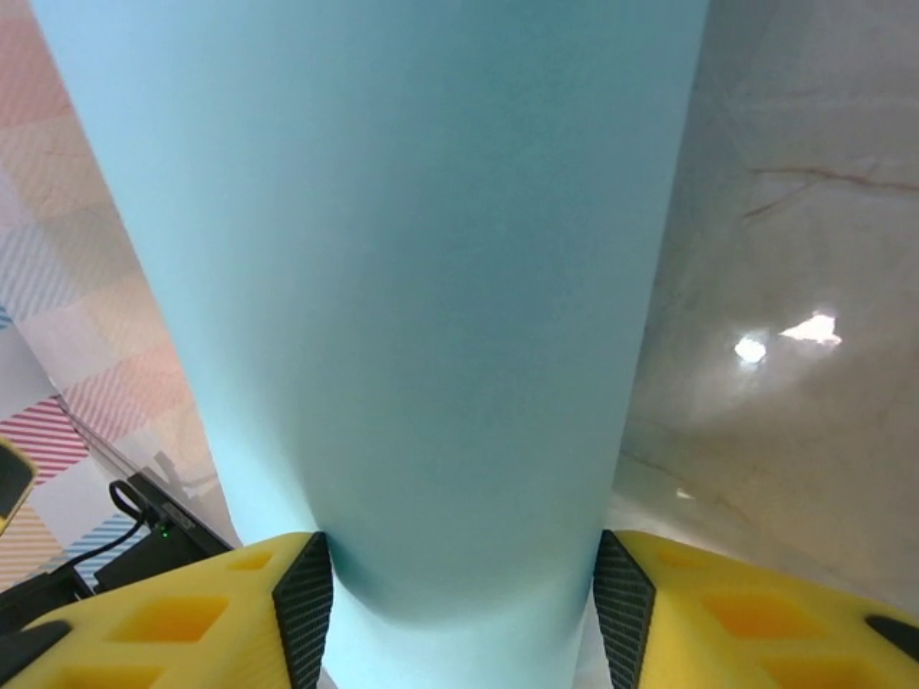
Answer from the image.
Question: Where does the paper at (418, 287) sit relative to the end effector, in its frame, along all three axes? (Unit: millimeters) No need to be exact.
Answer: Left 5 mm, then up 50 mm, then back 7 mm

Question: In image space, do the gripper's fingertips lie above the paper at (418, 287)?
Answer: No

